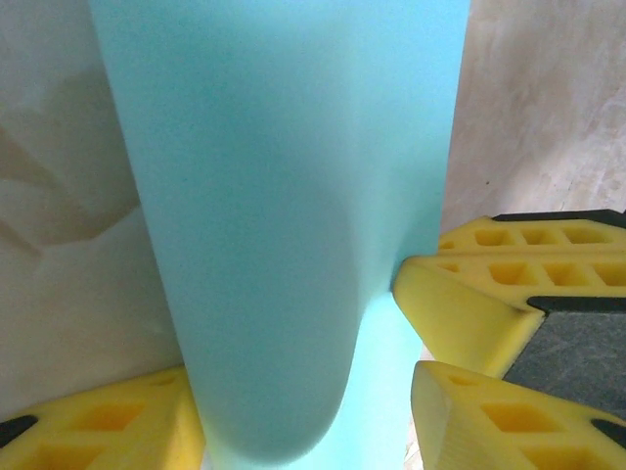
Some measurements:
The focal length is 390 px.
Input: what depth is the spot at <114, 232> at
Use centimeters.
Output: Approx. 6.8 centimeters.
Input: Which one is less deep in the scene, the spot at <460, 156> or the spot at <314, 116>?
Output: The spot at <314, 116>.
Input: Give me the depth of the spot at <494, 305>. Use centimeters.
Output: Approx. 9.0 centimeters.
